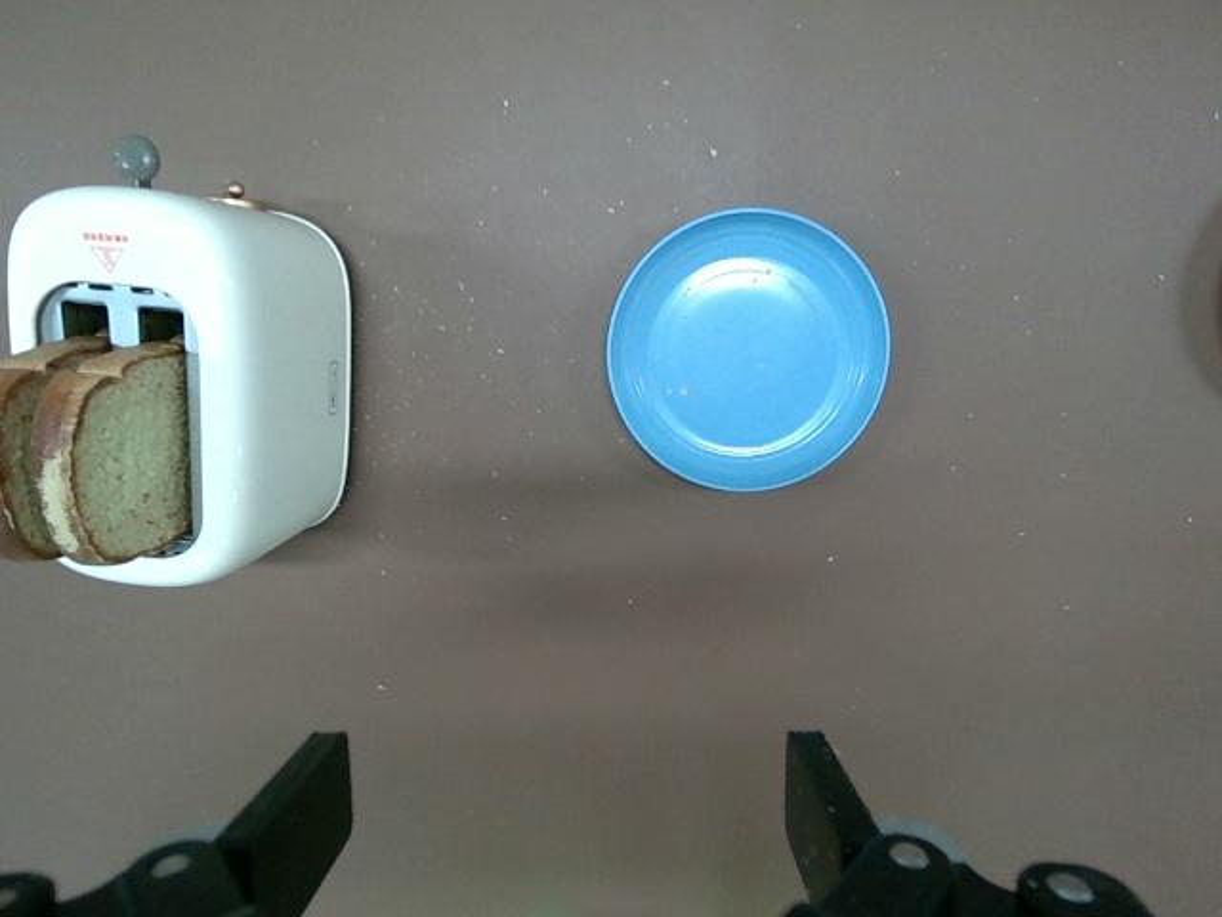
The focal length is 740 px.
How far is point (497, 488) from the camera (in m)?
0.573
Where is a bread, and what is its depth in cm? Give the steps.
Location: (111, 449)
Edge pixels: (106, 356), (117, 562)
Span in the image = sqrt((117 - 106)^2 + (562 - 356)^2) = 206 px
True span: about 10.3 cm
Depth = focal length * true span / span in the image = 740 * 10.3 / 206 = 37.0 cm
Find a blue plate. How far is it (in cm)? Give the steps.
Location: (749, 342)
Edge pixels: (608, 349), (888, 349)
Span in the image = 888 - 608 = 280 px
True span: about 19.7 cm
Depth = focal length * true span / span in the image = 740 * 19.7 / 280 = 52.1 cm
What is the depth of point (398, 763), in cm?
62.9
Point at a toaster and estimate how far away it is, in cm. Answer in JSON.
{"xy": [231, 276], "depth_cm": 39.4}
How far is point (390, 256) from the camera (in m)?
0.538
